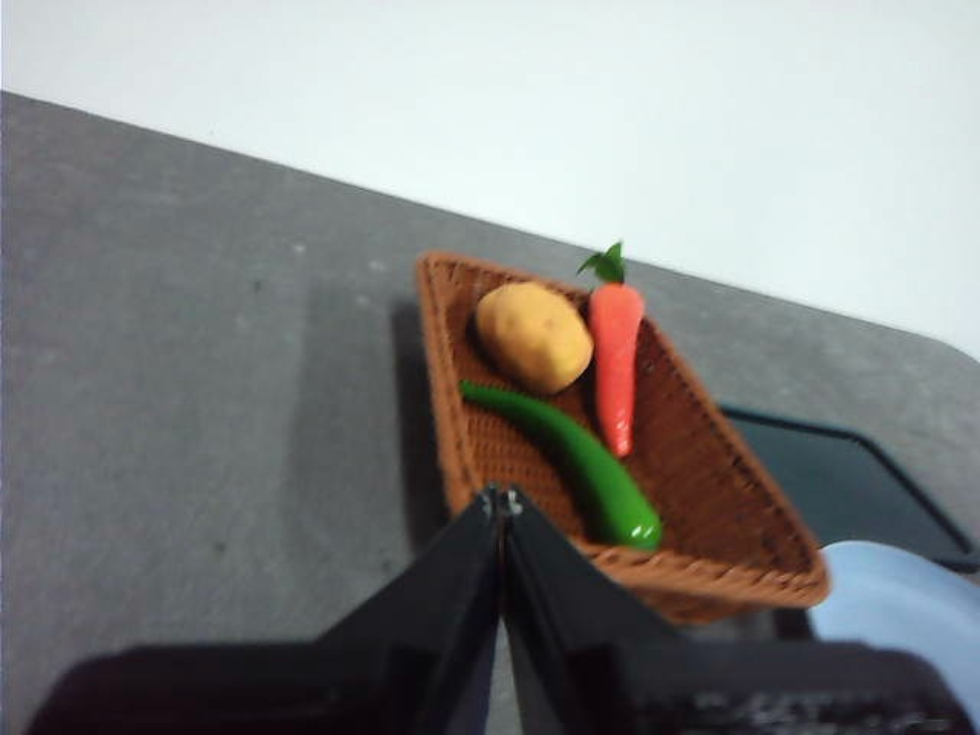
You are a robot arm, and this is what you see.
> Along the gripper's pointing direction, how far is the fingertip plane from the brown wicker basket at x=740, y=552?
Approximately 0.196 m.
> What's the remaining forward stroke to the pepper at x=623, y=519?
0.181 m from the fingertips.
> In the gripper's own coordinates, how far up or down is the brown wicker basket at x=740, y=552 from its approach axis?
The gripper's vertical error to the brown wicker basket at x=740, y=552, expressed in its own frame, is 0.148 m down.
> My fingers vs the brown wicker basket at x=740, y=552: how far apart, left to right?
Roughly 0.126 m right for the brown wicker basket at x=740, y=552.
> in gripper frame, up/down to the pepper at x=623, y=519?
Estimate: 0.119 m down.
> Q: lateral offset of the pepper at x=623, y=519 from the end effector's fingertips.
Looks like 0.061 m right.
